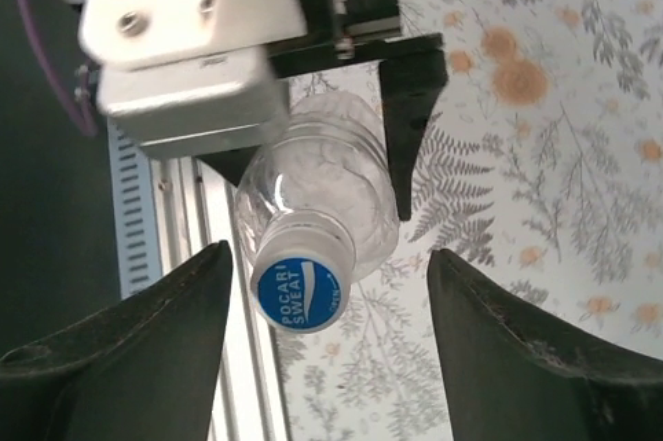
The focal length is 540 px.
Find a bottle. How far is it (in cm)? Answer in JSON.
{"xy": [315, 205], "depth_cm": 18.7}
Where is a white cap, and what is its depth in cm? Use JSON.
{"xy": [300, 280], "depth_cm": 15.7}
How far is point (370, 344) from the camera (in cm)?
43.9
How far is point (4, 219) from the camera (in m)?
0.528
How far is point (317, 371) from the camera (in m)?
0.440
